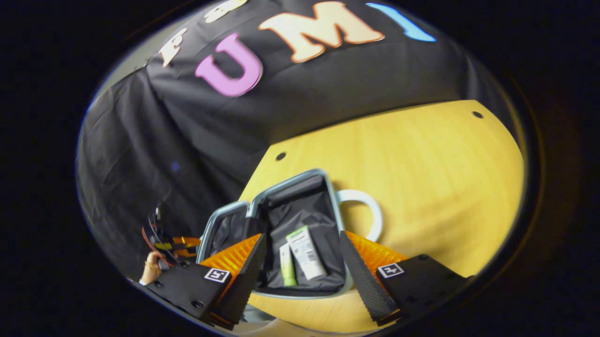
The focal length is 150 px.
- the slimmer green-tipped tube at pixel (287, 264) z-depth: 26.6 centimetres
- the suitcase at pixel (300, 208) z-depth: 38.8 centimetres
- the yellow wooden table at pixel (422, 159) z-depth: 31.1 centimetres
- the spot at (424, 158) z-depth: 30.7 centimetres
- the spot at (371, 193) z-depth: 33.9 centimetres
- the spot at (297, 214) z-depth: 37.6 centimetres
